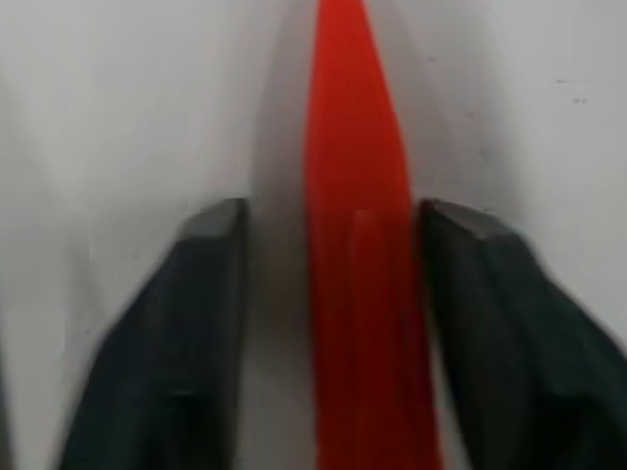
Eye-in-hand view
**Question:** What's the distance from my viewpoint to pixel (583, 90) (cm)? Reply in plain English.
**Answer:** Close to 11.0 cm.

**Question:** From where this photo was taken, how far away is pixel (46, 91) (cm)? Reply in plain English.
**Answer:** Pixel (46, 91) sits about 10.4 cm away.

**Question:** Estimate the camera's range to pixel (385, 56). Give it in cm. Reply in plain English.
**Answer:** Maybe 10.8 cm.

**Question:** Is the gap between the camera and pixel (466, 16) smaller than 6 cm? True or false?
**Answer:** false

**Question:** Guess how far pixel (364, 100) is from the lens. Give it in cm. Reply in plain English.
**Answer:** Pixel (364, 100) sits about 10.3 cm away.

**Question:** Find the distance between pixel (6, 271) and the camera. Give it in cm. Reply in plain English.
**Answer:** It's about 9.8 cm away.

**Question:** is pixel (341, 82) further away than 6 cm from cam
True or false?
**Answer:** true

